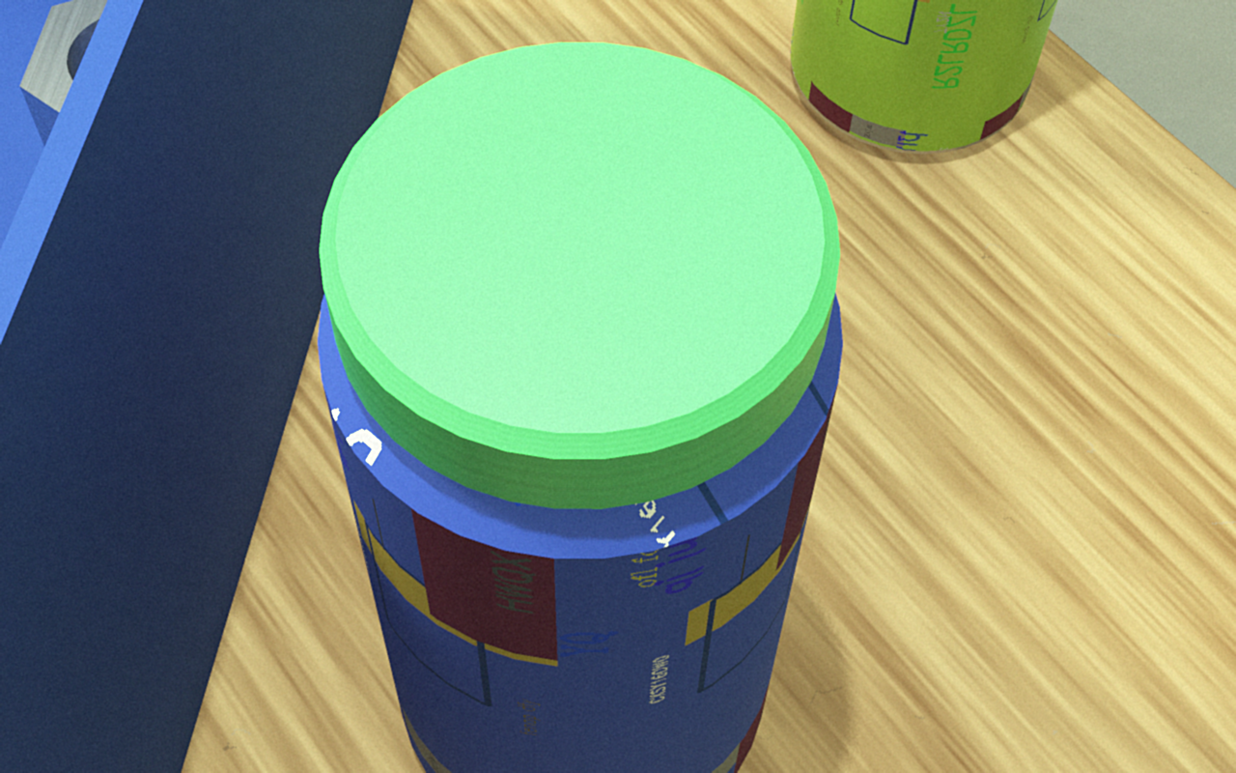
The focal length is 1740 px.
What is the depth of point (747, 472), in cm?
19.9
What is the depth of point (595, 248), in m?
0.19
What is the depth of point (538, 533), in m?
0.20
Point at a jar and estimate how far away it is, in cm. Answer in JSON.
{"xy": [580, 403], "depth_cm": 18.3}
